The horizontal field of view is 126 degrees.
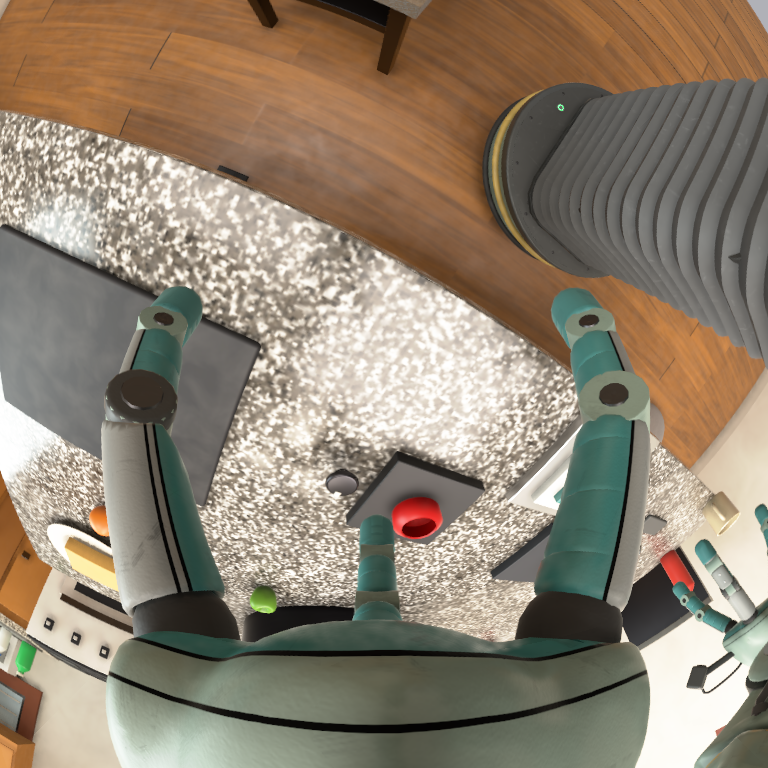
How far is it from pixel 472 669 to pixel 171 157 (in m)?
0.336

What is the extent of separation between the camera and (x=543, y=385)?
35.5cm

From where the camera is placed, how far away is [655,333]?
1.209m

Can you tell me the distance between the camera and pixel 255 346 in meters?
0.294

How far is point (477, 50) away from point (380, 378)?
1065mm

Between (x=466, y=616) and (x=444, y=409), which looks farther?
(x=466, y=616)

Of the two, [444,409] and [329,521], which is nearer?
[444,409]

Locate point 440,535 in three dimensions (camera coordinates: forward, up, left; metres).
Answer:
(0.480, -0.225, -0.084)

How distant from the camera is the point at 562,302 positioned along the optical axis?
0.349 feet

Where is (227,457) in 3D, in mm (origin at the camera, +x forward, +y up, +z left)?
(370, -85, 181)

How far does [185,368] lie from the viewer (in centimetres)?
29.7

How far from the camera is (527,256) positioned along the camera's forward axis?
40.24 inches

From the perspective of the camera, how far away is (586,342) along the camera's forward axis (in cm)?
8.5

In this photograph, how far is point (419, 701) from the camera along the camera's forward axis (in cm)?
1.8

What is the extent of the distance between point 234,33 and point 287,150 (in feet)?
1.495

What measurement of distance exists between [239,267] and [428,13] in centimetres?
105.9

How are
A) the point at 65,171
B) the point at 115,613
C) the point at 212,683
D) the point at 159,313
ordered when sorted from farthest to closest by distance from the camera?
the point at 115,613
the point at 65,171
the point at 159,313
the point at 212,683

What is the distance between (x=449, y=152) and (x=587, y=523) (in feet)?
3.492

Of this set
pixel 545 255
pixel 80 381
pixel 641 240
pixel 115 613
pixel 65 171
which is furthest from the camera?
pixel 115 613

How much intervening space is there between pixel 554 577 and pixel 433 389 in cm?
30.0

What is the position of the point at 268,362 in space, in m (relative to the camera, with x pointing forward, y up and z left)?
(0.314, 0.020, 0.108)

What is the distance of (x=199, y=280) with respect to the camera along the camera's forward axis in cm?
26.7

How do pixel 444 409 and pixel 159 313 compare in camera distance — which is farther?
pixel 444 409
